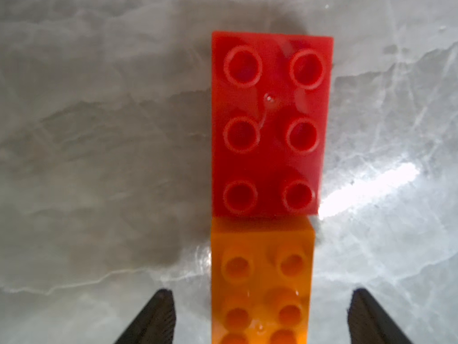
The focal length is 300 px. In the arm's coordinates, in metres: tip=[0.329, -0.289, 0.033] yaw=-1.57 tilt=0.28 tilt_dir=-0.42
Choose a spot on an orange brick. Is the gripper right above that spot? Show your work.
Orange brick: pixel (260, 306)
Where the gripper would land: (260, 309)
Error right in the picture ~ 0.000 m
Error up in the picture ~ 0.002 m
Picture right, in the arm's axes = (cos(yaw), sin(yaw)) = (cos(-1.57), sin(-1.57)) = (0.001, -1.000)
Picture up, in the arm's axes = (-sin(yaw), cos(yaw)) = (1.000, 0.001)
Move = error right * picture right + error up * picture up = 0.000 * (0.001, -1.000) + 0.002 * (1.000, 0.001) = (0.002, 0.000) m
New position = tip + move = (0.329, -0.289) + (0.002, 0.000) = (0.331, -0.289) m
Distance to move = sqrt(0.002**2 + 0.000**2) = 0.002 m
Lined up (within 0.02 m)? 0.002 < 0.02, so yes
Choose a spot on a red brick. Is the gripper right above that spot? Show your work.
Red brick: pixel (273, 124)
Where the gripper would land: (260, 309)
Error right in the picture ~ 0.004 m
Error up in the picture ~ 0.056 m
Picture right, in the arm's axes = (cos(yaw), sin(yaw)) = (cos(-1.57), sin(-1.57)) = (0.001, -1.000)
Picture up, in the arm's axes = (-sin(yaw), cos(yaw)) = (1.000, 0.001)
Move = error right * picture right + error up * picture up = 0.004 * (0.001, -1.000) + 0.056 * (1.000, 0.001) = (0.056, -0.004) m
New position = tip + move = (0.329, -0.289) + (0.056, -0.004) = (0.385, -0.293) m
Distance to move = sqrt(0.056**2 + (-0.004)**2) = 0.056 m
Lined up (within 0.02 m)? 0.056 >= 0.02, so no
